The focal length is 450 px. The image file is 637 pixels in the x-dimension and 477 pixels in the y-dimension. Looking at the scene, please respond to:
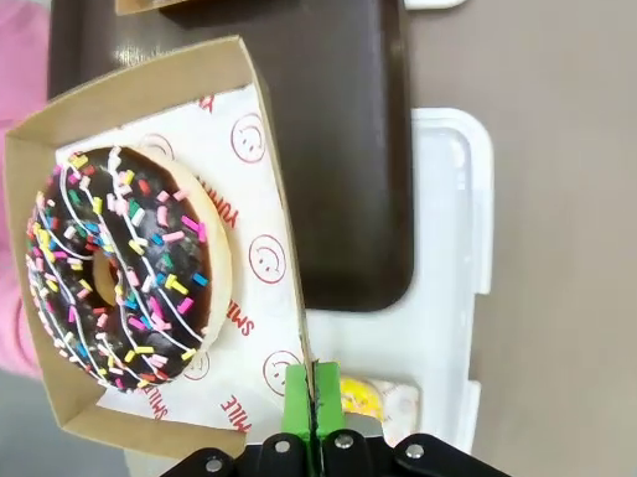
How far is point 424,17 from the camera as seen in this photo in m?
0.42

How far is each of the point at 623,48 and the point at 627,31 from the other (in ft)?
0.07

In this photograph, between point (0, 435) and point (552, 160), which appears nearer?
point (552, 160)

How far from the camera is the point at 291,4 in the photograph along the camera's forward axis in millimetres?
269

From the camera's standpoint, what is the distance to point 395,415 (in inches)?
19.37

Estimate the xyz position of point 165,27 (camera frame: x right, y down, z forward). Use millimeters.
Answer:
(-112, -158, 295)

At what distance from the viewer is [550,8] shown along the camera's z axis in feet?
1.26

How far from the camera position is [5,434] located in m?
2.21

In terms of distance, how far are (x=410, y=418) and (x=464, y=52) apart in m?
0.41

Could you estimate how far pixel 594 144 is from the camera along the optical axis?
0.40 meters

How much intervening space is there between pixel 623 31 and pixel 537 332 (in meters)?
0.34

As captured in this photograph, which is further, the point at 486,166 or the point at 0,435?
the point at 0,435

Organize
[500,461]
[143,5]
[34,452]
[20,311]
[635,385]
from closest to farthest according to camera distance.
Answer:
[143,5]
[20,311]
[635,385]
[500,461]
[34,452]

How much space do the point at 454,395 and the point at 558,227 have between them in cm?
21.6

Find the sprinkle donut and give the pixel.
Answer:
(125, 268)

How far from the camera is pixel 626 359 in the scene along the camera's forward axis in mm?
414

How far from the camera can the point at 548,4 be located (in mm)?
384

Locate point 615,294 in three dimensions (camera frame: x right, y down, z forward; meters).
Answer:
(0.323, 0.057, 0.410)
